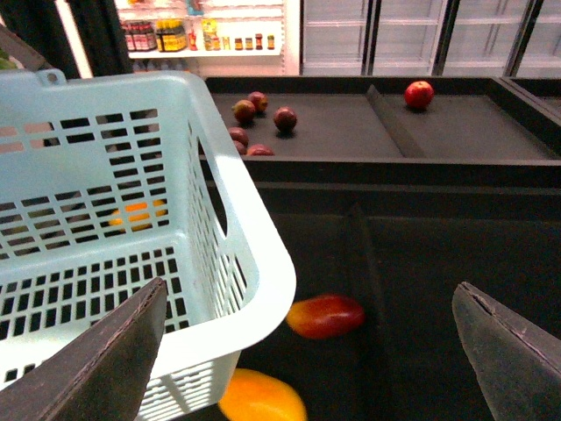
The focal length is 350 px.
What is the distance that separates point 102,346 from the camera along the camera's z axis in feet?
0.234

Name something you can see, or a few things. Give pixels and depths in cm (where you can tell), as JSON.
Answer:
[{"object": "reddish mango", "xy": [327, 316], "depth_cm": 49.9}, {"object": "divider ridge", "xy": [390, 117]}, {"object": "basket", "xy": [254, 263], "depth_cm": 17.9}]

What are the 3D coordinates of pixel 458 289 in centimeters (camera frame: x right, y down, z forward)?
(5.1, 2.1, 9.9)

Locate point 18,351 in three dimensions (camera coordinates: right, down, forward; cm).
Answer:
(-25.1, 13.1, 33.1)

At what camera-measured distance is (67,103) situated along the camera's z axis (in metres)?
0.311

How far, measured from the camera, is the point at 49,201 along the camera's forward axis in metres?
0.355

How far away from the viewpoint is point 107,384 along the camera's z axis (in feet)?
0.236

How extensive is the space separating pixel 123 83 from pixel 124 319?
300 millimetres

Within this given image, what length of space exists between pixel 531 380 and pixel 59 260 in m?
0.446

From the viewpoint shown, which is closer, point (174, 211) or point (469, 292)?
point (469, 292)

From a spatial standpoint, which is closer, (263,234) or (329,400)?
(263,234)

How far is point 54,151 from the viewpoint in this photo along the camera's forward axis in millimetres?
329

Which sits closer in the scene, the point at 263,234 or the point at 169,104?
the point at 263,234

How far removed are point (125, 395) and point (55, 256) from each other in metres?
0.385

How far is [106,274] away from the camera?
0.392 meters

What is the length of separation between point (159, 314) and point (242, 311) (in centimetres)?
6.7

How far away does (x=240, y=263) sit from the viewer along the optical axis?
20.7 centimetres

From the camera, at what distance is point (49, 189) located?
34.8cm
